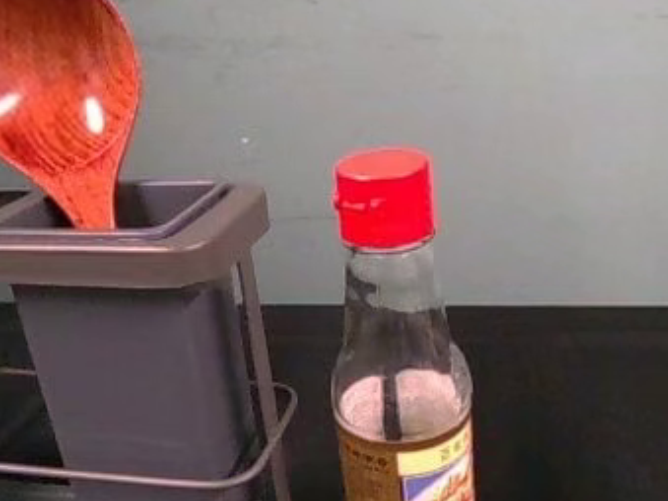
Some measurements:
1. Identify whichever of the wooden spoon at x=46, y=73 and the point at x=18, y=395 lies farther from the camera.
the point at x=18, y=395
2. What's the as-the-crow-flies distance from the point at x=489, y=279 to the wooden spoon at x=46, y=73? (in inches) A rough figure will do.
25in
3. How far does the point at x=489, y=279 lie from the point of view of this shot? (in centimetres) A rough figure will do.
84cm
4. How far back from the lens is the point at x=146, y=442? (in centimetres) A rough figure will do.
25cm
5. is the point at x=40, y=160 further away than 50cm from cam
no
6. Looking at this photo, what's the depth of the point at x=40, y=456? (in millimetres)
412mm
